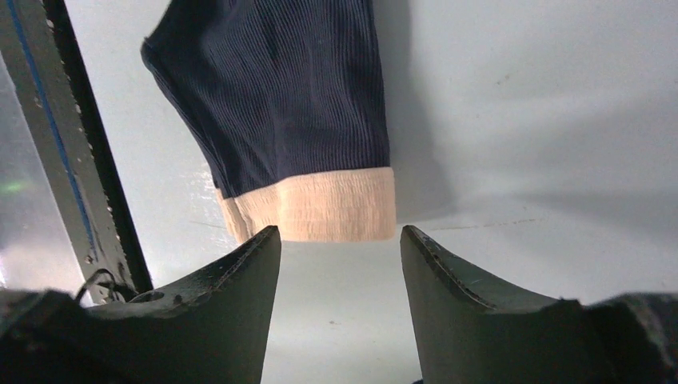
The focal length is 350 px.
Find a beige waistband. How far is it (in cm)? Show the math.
Pixel: (328, 207)
Endpoints: (304, 175), (309, 241)
Span in pixels = √((309 − 304)² + (241 − 175)²) = 66 px
Physical span ≈ 3.5 cm
Depth = focal length × physical span / span in pixels = 350 × 3.5 / 66 = 18.6 cm
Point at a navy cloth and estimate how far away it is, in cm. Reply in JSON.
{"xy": [265, 66], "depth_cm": 19.6}
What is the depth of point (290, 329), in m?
0.27
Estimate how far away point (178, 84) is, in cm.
21.3
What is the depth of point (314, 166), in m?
0.18
